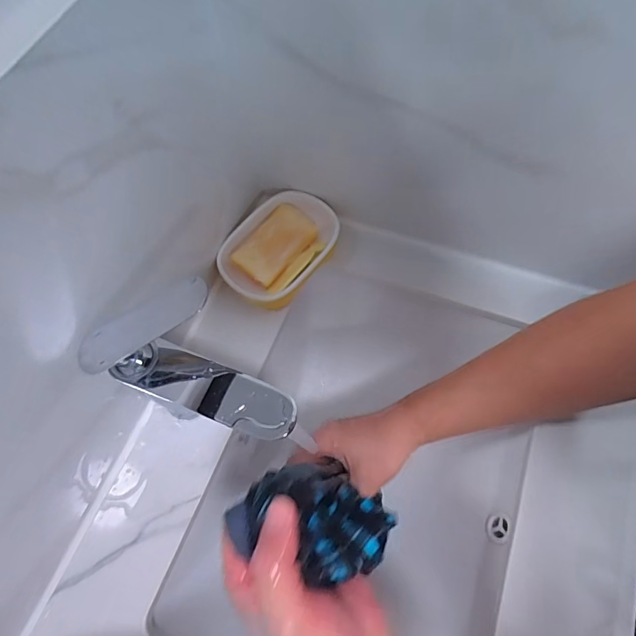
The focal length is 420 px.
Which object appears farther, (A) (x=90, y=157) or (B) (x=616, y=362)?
(B) (x=616, y=362)

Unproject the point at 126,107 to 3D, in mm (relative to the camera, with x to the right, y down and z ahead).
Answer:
(-130, -142, 288)

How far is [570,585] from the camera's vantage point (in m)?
0.369

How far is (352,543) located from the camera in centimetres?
25.2

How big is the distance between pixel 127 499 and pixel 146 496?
0.018 metres

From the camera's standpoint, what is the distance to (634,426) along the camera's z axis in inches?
16.02

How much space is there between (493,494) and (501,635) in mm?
137

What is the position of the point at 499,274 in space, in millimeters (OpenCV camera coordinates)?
(201, -48, 469)

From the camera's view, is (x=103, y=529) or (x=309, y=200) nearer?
(x=103, y=529)

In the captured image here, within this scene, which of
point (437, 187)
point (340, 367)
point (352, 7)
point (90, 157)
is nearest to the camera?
point (90, 157)

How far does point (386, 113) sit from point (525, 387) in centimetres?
26.5

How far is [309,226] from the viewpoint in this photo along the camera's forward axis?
50.6 centimetres

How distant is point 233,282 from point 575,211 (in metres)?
0.338

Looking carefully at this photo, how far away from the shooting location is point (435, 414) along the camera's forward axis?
0.404 meters

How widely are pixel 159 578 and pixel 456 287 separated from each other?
41.7 centimetres

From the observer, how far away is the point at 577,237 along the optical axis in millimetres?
396

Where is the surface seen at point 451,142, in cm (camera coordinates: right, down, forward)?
(11.6, -15.3, 37.1)

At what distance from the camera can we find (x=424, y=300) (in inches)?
19.73

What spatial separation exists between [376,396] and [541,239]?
0.941 ft

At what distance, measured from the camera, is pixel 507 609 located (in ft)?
1.207

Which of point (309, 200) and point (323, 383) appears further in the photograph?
point (323, 383)

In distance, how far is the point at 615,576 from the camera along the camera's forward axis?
1.211 ft

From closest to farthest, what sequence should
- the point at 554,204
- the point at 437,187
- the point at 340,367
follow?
the point at 554,204 < the point at 437,187 < the point at 340,367
